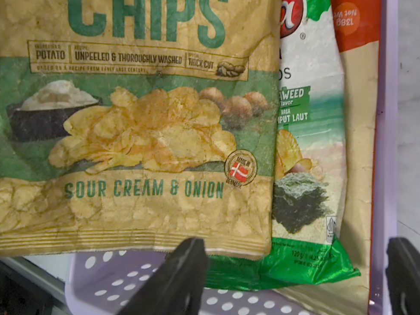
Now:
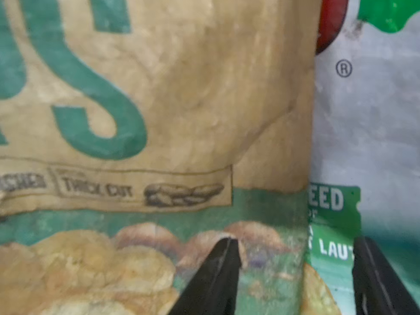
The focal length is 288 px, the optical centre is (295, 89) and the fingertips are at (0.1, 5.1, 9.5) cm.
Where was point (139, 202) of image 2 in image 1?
[214, 72]
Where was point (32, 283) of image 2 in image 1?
[163, 111]
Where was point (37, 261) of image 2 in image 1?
[167, 100]
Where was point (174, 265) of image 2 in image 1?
[221, 112]
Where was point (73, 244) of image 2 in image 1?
[182, 94]
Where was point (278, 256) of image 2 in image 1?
[266, 111]
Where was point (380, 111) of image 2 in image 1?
[314, 51]
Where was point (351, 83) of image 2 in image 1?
[305, 41]
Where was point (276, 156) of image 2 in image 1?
[264, 53]
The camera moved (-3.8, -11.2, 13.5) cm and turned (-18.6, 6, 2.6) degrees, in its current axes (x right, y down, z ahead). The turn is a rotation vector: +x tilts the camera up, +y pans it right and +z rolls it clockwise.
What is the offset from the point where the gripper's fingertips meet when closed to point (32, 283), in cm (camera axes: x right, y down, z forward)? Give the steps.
Same point in image 1: (163, 111)
Lens distortion: small
Without the rotation = (163, 111) rotated by (18.6, -6, -2.6) degrees = (119, 22)
Parallax in y = 22 - 283 = -261 px
Pixels from centre = 22 - 89 = -67 px
Depth = (focal length * move down - pixels from centre * move ahead) / parallax = (288 * (-11.2) - (-67) * 13.5) / (-261) = (-3225.6 - (-904.5)) / (-261) = -2321.1 / (-261) = 8.9 cm
Right of the camera: about -8.2 cm
Down from the camera: about 5.6 cm
Offset = (right, down, depth) - fingertips = (-8.2, 5.6, 8.9) - (0.1, 5.1, 9.5) = (-8.3, 0.5, -0.6) cm
If I closed now, would that point be between the fingertips? no
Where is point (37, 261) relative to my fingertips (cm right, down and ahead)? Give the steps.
Same point in image 1: (167, 100)
Lens distortion: small
Without the rotation = (167, 100) rotated by (18.6, -6, -2.6) degrees = (121, 9)
Parallax in y = 9 - 261 = -252 px
Pixels from centre = 9 - 89 = -80 px
Depth = (focal length * move down - pixels from centre * move ahead) / parallax = (288 * (-11.2) - (-80) * 13.5) / (-252) = (-3225.6 - (-1080)) / (-252) = -2145.6 / (-252) = 8.5 cm
Right of the camera: about -7.7 cm
Down from the camera: about 4.8 cm
Offset = (right, down, depth) - fingertips = (-7.7, 4.8, 8.5) - (0.1, 5.1, 9.5) = (-7.8, -0.3, -1.0) cm
If I closed now, would that point be between the fingertips? no
